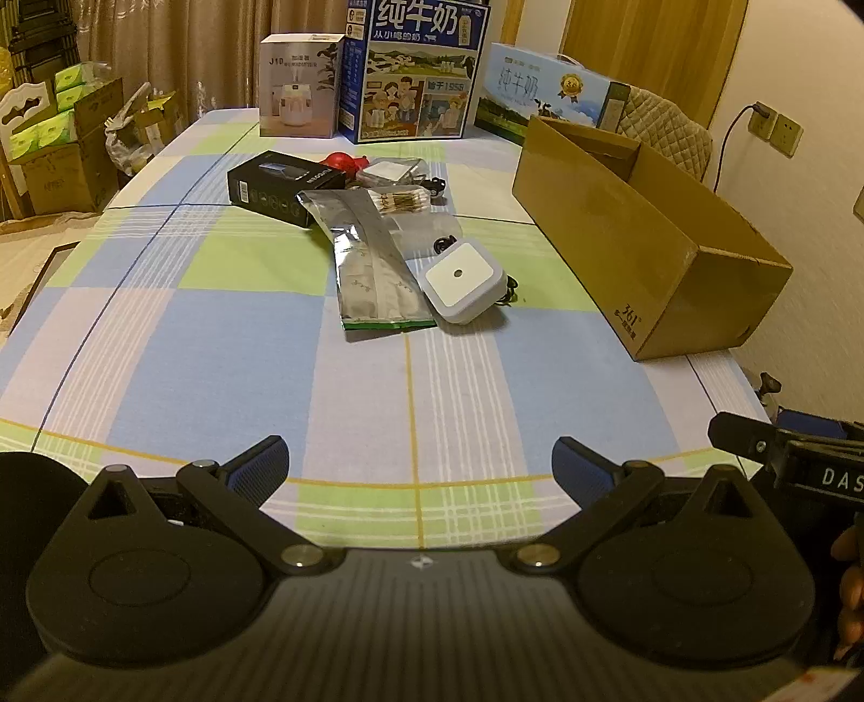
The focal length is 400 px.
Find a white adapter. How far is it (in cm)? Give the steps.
Location: (463, 281)
Opposite edges: (433, 305), (494, 257)
Apparent size = sqrt((494 - 433)^2 + (305 - 257)^2) = 78 px
Physical size: about 6.6 cm
Distance from the camera = focal length * physical size / apparent size = 400 * 6.6 / 78 = 33.8 cm
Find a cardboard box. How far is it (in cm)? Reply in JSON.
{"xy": [679, 274], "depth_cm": 28.9}
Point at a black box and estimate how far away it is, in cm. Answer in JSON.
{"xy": [265, 183], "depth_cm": 40.1}
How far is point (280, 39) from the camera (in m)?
0.478
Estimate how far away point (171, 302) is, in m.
0.319
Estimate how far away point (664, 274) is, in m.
0.306
